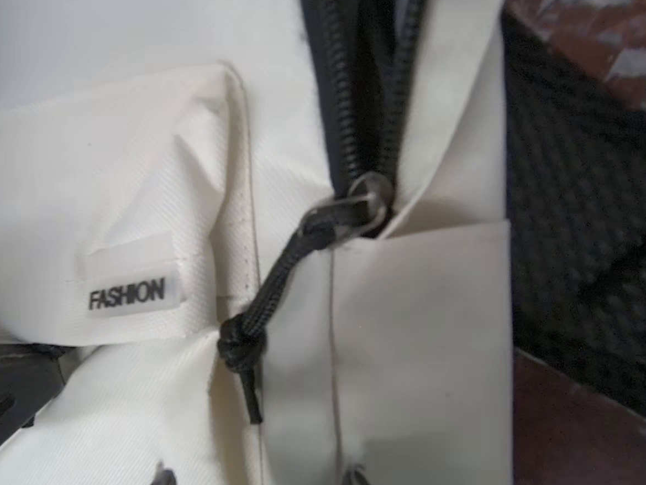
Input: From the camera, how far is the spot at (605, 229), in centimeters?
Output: 12.4 cm
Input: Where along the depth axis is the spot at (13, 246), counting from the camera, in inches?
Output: 4.5 in
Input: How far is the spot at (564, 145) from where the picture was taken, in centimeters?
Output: 13.0 cm
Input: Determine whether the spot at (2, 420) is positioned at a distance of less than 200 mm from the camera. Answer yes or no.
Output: yes
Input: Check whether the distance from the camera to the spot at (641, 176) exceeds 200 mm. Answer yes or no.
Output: no
